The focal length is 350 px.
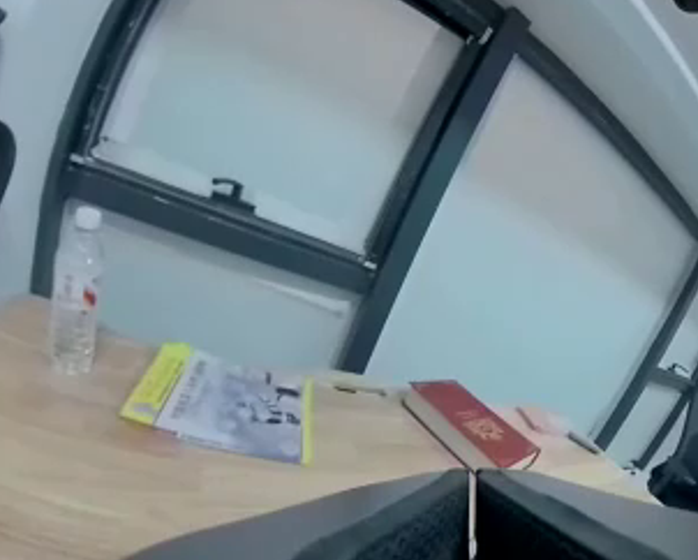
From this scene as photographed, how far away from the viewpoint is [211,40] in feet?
2.71

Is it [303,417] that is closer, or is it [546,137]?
[303,417]

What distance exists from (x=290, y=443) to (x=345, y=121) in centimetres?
80.2

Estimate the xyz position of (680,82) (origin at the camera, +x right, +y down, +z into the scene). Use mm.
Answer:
(958, -656, 676)

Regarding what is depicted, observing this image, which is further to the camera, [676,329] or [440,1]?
[676,329]

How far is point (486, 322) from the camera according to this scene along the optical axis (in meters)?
1.23

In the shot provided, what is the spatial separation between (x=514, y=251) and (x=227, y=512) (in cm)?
114.0

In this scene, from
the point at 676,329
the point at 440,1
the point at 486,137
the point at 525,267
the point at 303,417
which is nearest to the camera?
the point at 303,417

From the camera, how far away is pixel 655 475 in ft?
3.73

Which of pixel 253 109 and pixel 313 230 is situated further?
pixel 313 230

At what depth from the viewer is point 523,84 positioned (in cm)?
96.5

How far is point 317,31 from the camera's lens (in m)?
0.84

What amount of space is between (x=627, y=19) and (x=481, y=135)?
0.55 meters

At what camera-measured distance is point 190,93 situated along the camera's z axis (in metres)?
0.87

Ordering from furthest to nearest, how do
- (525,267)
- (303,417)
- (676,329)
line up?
(676,329), (525,267), (303,417)

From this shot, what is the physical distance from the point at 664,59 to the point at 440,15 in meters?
0.68

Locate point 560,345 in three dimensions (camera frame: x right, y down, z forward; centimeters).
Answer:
(93.2, 30.0, 134.7)

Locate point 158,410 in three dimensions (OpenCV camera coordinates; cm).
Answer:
(-26.9, 17.1, 46.9)

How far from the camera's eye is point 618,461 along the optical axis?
187.4cm

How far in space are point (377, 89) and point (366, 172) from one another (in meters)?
0.23

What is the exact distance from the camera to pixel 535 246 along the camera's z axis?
116.1 cm

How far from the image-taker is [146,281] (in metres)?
0.99

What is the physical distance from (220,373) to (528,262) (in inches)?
42.25
